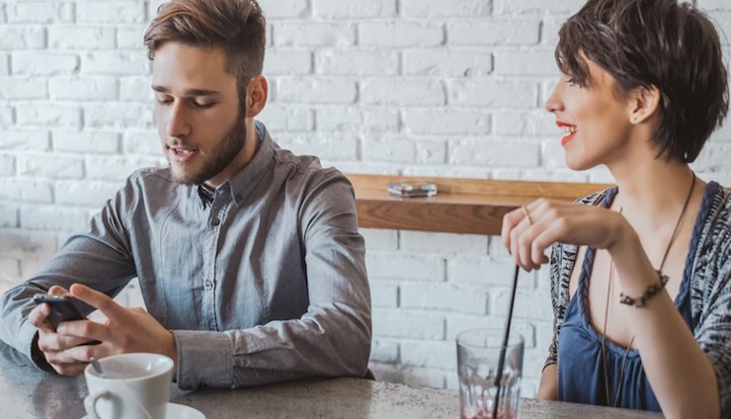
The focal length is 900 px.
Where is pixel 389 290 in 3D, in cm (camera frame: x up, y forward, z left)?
(-20, 224, -6)

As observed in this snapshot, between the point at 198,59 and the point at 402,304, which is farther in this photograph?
the point at 402,304

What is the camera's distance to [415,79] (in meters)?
2.15

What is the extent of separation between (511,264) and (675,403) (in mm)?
1085

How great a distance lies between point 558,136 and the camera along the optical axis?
208 cm

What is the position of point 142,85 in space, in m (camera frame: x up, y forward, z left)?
(0.33, 2.36, 0.58)

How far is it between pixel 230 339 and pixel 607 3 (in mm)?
738

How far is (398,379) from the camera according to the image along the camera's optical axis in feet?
7.50

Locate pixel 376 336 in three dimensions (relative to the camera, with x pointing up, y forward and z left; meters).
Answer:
(-0.32, 2.28, -0.03)

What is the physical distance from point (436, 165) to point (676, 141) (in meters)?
0.88

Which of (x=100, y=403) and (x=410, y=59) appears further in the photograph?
(x=410, y=59)

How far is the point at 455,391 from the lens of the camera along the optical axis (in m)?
1.14

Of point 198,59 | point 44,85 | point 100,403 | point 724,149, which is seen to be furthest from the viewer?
point 44,85

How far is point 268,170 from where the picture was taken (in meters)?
1.54

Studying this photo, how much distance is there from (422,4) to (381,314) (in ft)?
2.52

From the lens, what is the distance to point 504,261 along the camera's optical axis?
2.16 metres

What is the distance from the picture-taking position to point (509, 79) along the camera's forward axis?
6.83 feet

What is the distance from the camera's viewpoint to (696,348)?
3.58ft

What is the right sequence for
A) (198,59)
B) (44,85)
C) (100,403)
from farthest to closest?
(44,85), (198,59), (100,403)

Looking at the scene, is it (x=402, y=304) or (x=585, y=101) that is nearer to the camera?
(x=585, y=101)

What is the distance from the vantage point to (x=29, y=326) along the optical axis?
1277 millimetres

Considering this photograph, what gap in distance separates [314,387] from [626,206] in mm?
561

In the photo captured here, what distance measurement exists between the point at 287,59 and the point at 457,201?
1.85 feet
